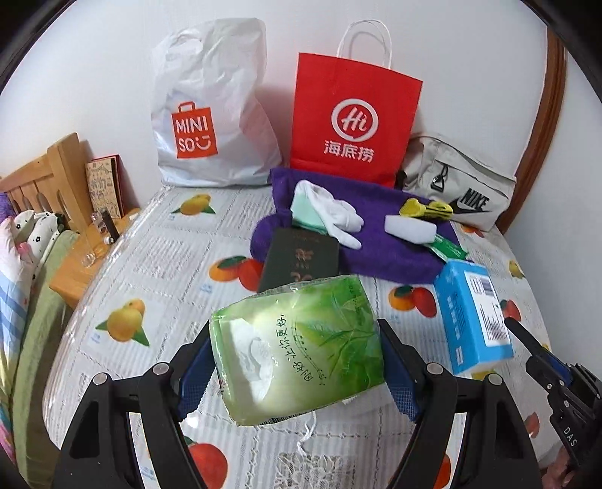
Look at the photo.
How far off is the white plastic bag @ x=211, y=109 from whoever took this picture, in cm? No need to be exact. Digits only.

28

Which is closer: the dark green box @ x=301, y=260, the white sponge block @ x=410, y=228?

dark green box

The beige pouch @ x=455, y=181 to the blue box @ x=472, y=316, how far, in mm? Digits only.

326

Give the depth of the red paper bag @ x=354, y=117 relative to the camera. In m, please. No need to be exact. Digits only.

0.35

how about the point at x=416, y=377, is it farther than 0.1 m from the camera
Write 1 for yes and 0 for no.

0

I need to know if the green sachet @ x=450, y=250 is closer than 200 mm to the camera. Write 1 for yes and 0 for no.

0

